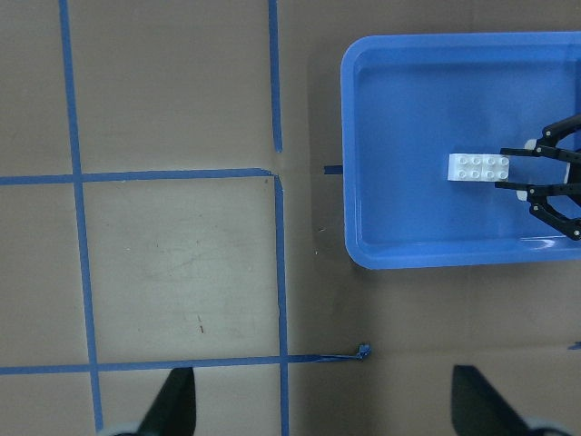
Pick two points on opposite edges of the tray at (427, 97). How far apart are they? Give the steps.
True span: about 26.2 cm
Edge pixels: (460, 33), (465, 264)
Span in pixels = sqrt((465 - 460)^2 + (264 - 33)^2) = 231 px
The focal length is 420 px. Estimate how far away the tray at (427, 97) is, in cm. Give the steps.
Depth = focal length * true span / span in pixels = 420 * 26.2 / 231 = 47.6 cm
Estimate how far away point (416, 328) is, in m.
0.539
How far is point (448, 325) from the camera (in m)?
0.540
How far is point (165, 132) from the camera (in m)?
0.501
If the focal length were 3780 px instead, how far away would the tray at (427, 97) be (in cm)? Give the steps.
Depth = focal length * true span / span in pixels = 3780 * 26.2 / 231 = 428.7 cm
